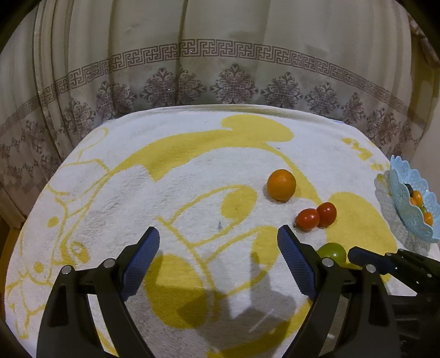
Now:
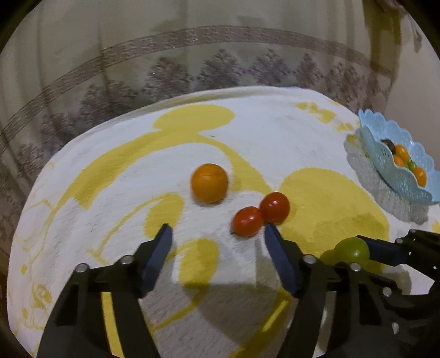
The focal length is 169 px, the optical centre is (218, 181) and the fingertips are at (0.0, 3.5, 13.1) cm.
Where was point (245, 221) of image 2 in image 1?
[307, 218]
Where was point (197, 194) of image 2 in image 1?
[270, 191]
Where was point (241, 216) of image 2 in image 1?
[304, 214]
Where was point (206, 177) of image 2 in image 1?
[284, 179]
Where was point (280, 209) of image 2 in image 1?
[331, 215]
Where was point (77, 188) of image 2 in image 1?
[143, 159]
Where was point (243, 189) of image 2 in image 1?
[302, 196]
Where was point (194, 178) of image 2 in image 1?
[272, 178]
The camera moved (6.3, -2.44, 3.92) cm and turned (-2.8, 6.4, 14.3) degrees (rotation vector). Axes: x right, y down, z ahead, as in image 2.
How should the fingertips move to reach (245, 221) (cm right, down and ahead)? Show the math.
In image 1: (307, 218)
Lens distortion: too large to triangulate
Depth ~ 13.5 cm
Right of the camera = (x - centre x) * depth / focal length = (245 - 218) * 13.5 / 169 = 2.2 cm
Down from the camera = (y - centre y) * depth / focal length = (221 - 181) * 13.5 / 169 = 3.2 cm
Offset = (right, down, depth) - fingertips = (2.2, 3.2, 13.5) - (0.0, 3.5, 13.1) = (2.2, -0.3, 0.4) cm
Between the fingers? maybe
